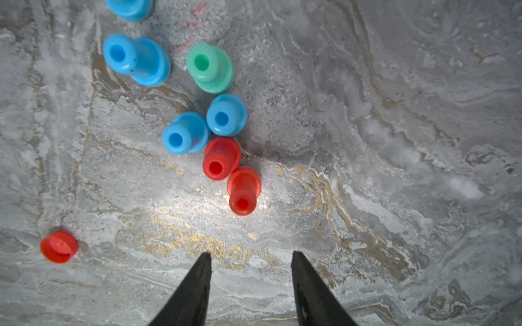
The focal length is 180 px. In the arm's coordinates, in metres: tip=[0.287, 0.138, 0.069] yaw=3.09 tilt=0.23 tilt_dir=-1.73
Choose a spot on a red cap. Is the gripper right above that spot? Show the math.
Red cap: at (58, 246)
Spot straight below the gripper: (252, 205)
Error right in the image: about -0.174 m
Error up in the image: about -0.039 m
Image right, in the arm's axes = (cos(yaw), sin(yaw)) = (cos(3.09), sin(3.09)) = (-0.999, 0.052)
Image up, in the arm's axes = (-sin(yaw), cos(yaw)) = (-0.052, -0.999)
Move = error right * image right + error up * image up = -0.174 * (-0.999, 0.052) + (-0.039) * (-0.052, -0.999) = (0.176, 0.030) m
New position = tip + move = (0.287, 0.138) + (0.176, 0.030) = (0.463, 0.168) m
Length of the move = sqrt(0.176^2 + 0.030^2) = 0.179 m
Lined up (within 0.02 m)? 0.179 >= 0.02, so no
